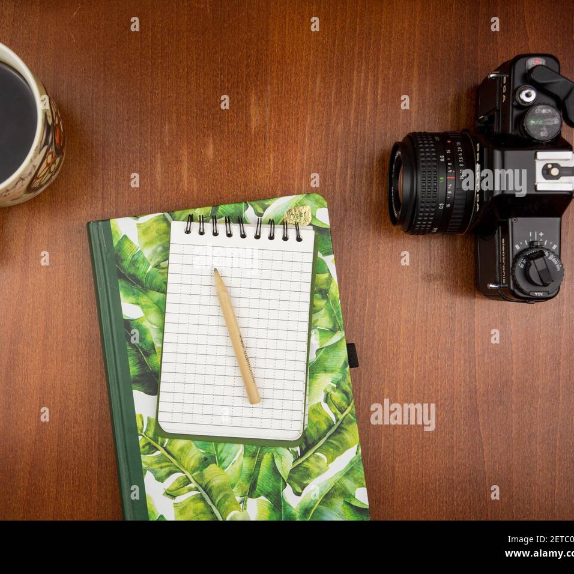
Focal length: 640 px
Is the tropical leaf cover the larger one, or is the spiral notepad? The tropical leaf cover
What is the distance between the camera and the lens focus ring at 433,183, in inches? About 14.4 inches
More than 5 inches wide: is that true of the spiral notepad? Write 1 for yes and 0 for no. 0
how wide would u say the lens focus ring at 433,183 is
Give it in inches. About 2.3 inches
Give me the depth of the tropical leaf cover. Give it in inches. About 15.2 inches
